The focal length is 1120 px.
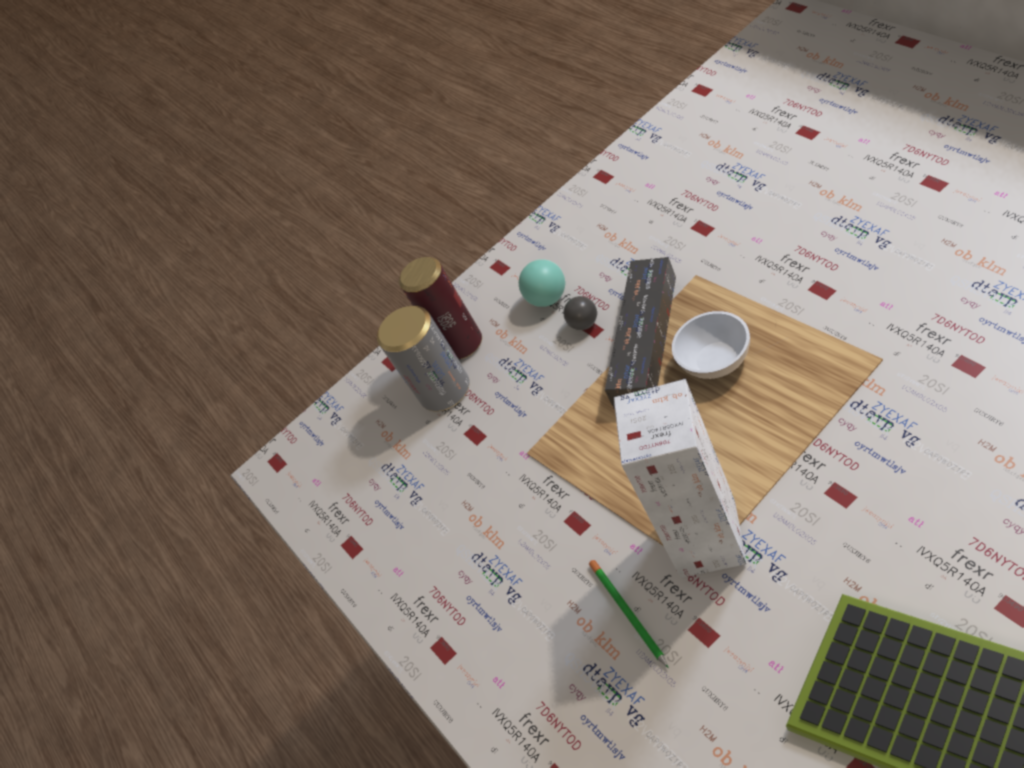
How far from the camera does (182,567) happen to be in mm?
2318

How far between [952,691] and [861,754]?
0.089 m

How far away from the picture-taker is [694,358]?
4.003 ft

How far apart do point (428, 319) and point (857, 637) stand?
56.3 cm

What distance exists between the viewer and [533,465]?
1222mm

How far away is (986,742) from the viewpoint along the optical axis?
0.872 meters

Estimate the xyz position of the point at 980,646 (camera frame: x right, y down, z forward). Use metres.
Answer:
(0.384, 0.215, 0.918)

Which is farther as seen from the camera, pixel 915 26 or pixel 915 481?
pixel 915 26

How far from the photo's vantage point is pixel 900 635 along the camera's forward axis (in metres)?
0.945

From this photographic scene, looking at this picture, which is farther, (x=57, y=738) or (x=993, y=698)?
(x=57, y=738)

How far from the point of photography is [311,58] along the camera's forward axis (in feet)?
11.249

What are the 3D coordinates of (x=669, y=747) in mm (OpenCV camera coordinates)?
(137, 316, 976)

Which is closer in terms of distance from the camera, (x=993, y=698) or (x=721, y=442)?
(x=993, y=698)

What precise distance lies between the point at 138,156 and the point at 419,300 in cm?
248.2

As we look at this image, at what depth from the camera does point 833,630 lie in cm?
97.2

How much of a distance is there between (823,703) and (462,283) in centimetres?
72.4

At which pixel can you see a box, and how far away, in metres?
[641,327], 1.233 metres

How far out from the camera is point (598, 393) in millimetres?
1247

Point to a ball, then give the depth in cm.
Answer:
(541,283), 132.3 cm
